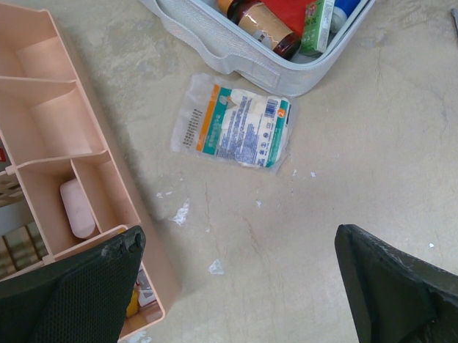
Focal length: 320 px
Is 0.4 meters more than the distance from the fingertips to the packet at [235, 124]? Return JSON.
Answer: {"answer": true}
